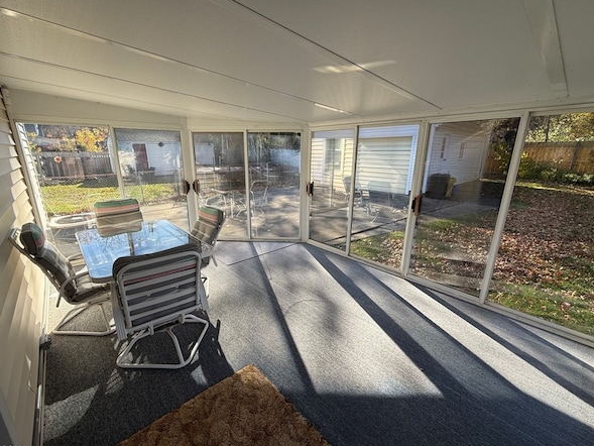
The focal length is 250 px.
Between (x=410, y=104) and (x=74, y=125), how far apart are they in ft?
13.3

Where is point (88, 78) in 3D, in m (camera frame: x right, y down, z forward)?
(-1.69, -1.17, 1.96)

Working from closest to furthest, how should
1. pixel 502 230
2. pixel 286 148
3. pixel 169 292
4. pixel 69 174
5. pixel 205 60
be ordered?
1. pixel 205 60
2. pixel 169 292
3. pixel 502 230
4. pixel 69 174
5. pixel 286 148

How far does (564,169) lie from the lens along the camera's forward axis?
2.36 metres

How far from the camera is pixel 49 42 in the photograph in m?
1.31

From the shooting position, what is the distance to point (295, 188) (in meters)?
4.52

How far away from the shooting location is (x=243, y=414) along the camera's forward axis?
1574 millimetres

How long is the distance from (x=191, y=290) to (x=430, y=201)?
9.44 feet

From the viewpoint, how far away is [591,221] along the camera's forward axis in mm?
2347

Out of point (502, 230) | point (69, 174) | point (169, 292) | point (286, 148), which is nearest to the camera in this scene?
point (169, 292)

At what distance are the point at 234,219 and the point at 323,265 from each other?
2130 mm

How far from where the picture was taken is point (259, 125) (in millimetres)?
4081

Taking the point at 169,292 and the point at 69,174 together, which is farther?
the point at 69,174

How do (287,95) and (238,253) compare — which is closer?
(287,95)

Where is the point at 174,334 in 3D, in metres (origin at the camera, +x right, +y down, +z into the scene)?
(-1.13, 1.02, 2.25)

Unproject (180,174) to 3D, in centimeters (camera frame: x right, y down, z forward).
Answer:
(-204, -85, 424)

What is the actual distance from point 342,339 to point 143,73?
2.63m

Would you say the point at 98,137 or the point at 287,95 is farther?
the point at 98,137

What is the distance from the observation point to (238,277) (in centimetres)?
328

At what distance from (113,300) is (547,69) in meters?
3.03

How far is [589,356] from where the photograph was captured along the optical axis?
2159 millimetres

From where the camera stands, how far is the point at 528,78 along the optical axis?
5.02 ft

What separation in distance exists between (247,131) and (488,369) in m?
4.15
